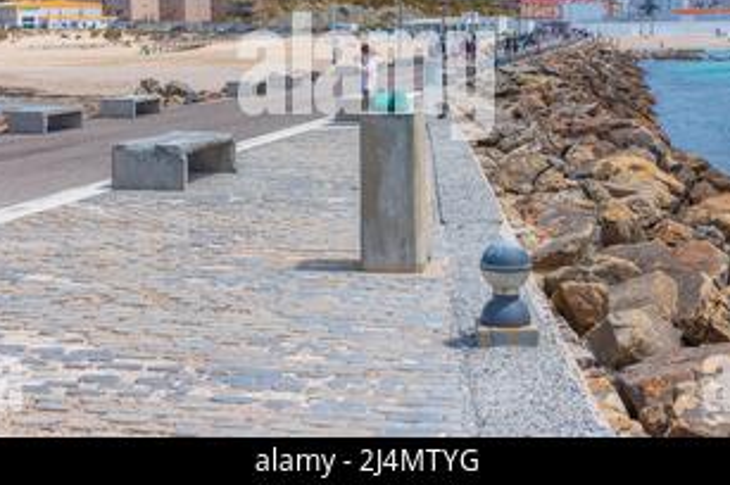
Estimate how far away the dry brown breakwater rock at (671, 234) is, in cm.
1121.9
